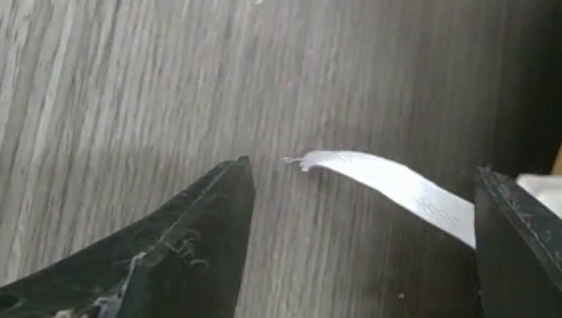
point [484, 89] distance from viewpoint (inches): 11
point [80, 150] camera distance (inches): 6
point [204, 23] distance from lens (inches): 7
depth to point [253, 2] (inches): 8
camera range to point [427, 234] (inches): 10
